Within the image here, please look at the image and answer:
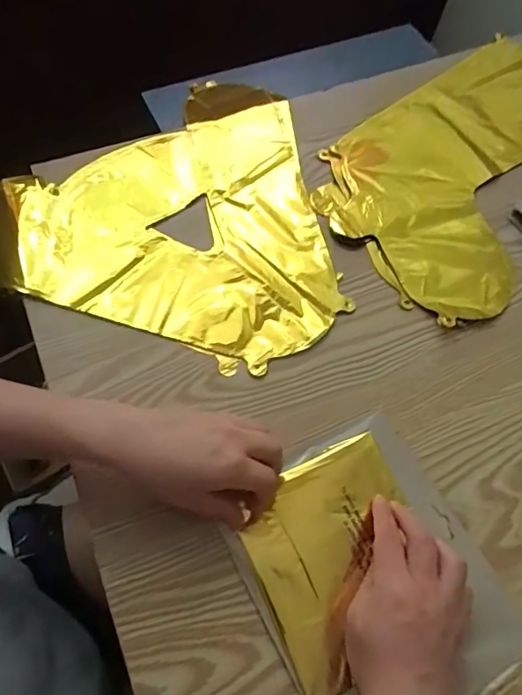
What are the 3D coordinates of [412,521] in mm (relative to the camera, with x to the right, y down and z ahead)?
(108, 124, 359)

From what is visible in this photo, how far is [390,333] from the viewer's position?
0.457 metres

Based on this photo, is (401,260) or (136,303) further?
(401,260)

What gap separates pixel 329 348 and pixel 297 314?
0.043 m

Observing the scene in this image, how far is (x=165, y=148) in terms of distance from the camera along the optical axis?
1.717ft

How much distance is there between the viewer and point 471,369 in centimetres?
44.6

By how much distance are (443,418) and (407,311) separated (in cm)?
10.5

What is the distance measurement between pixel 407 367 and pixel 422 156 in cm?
26.3

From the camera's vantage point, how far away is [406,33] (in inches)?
26.57

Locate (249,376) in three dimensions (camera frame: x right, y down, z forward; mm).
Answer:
(-10, 25, 422)

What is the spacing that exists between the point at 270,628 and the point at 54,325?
297 millimetres

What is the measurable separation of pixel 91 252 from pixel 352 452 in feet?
0.970

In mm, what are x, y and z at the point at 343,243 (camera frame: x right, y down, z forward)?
(82, -104, 492)

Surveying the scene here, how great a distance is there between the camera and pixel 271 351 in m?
0.432

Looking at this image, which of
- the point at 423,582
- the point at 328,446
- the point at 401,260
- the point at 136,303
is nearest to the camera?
the point at 423,582

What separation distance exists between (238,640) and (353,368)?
228 millimetres

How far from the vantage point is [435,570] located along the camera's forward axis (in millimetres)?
333

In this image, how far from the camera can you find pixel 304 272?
0.476 metres

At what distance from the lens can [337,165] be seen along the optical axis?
53.9cm

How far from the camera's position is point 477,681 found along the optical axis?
34.1cm

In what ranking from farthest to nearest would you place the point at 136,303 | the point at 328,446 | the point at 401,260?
1. the point at 401,260
2. the point at 136,303
3. the point at 328,446

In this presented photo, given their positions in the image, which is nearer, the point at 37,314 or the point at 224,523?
the point at 224,523

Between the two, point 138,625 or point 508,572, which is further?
point 508,572
